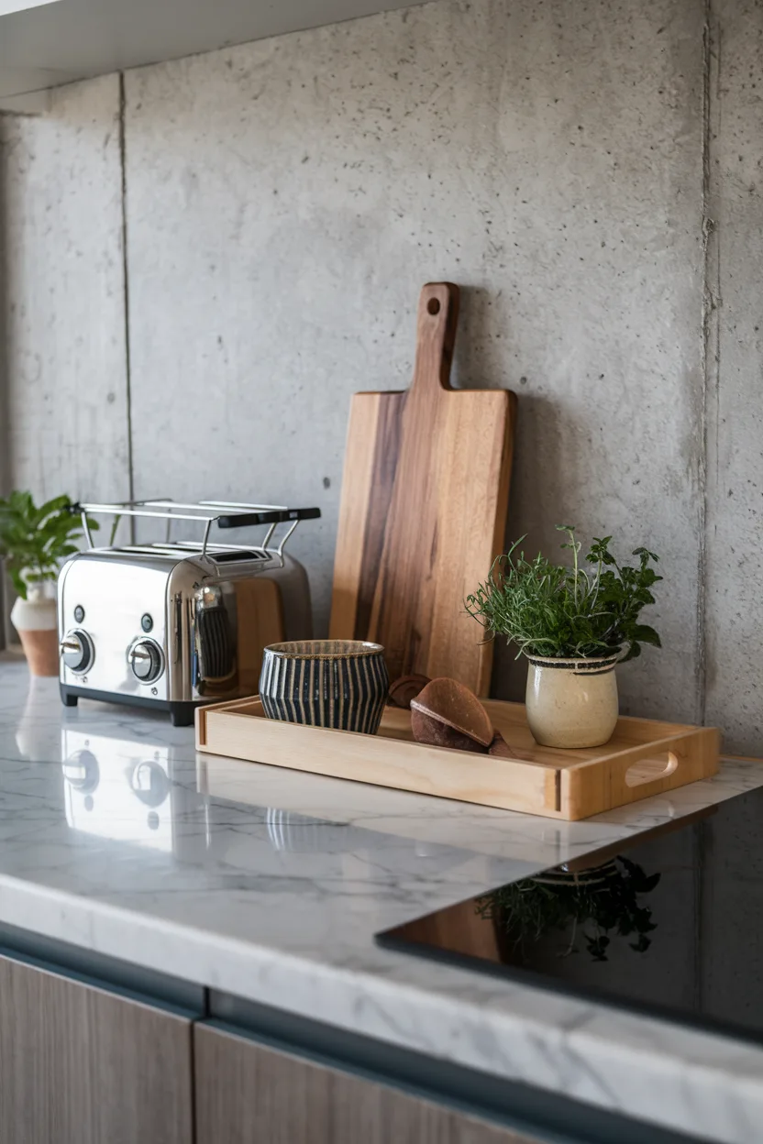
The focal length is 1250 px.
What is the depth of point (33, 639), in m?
1.779
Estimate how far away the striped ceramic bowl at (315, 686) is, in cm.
123.5
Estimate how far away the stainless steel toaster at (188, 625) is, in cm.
146.8
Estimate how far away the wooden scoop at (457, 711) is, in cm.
121.7
